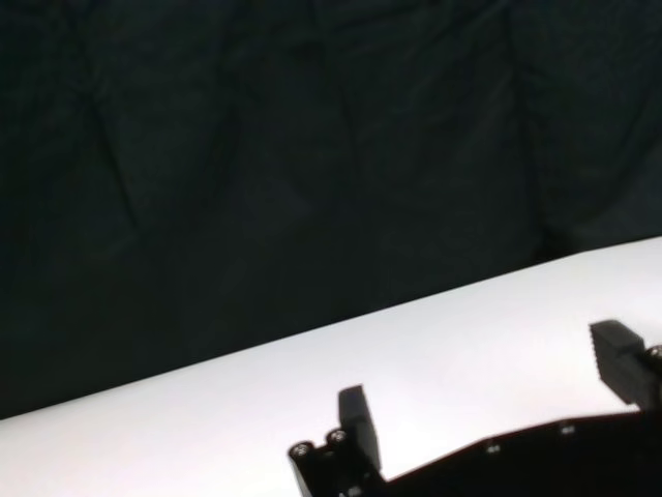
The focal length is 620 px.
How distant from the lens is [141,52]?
1.662 feet

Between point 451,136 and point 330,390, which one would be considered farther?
point 451,136

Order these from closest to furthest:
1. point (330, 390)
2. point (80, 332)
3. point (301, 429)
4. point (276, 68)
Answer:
point (301, 429) < point (330, 390) < point (276, 68) < point (80, 332)

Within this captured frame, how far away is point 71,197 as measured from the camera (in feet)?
1.75

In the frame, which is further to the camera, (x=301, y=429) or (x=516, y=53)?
(x=516, y=53)

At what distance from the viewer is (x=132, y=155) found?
0.53 meters

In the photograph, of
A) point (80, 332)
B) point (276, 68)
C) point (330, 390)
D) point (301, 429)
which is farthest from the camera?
point (80, 332)

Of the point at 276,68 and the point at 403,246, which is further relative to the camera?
the point at 403,246

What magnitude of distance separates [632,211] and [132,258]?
0.47 m

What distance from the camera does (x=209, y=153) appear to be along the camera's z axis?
0.54 metres

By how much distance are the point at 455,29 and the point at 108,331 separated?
412 mm

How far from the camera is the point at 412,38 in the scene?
1.759 feet

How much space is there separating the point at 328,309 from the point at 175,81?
0.816 feet

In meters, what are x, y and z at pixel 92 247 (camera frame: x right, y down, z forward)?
(-0.214, -0.011, 0.546)

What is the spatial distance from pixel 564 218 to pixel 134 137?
412mm

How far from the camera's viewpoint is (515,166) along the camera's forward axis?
60.1 cm

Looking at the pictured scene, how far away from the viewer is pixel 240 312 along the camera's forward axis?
0.59 metres

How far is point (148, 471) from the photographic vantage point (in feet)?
1.44

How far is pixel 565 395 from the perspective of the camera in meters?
0.39

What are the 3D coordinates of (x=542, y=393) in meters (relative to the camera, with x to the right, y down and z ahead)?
(0.129, 0.085, 0.396)

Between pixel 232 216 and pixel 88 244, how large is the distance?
0.12 meters

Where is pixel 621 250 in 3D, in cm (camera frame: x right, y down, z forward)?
(27.0, -1.0, 59.8)

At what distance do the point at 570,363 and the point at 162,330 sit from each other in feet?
1.17
